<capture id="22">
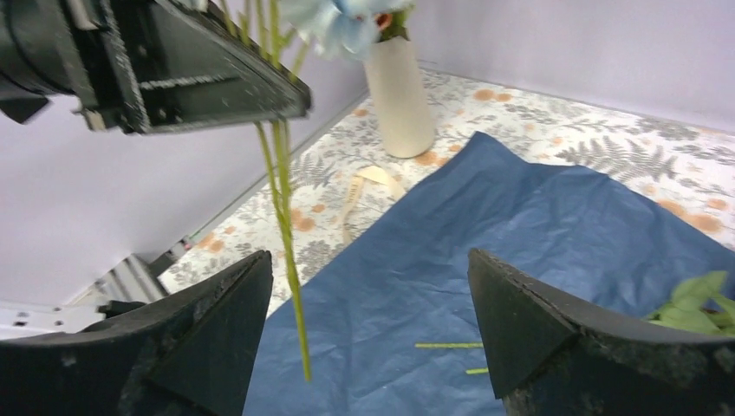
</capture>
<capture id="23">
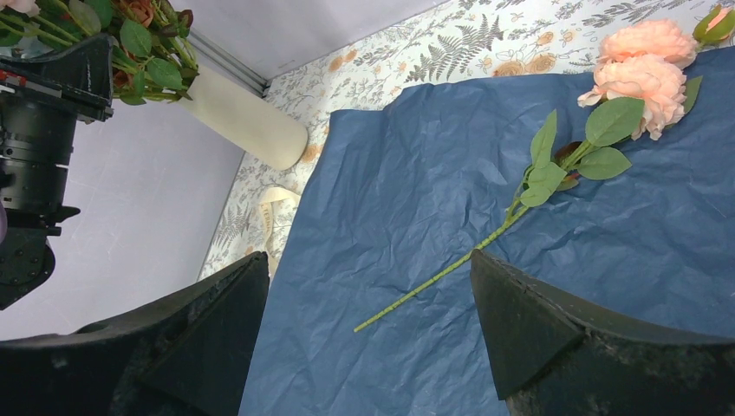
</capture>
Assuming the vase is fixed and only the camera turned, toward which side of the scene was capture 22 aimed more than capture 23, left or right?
left
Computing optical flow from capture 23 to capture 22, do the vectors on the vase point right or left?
right
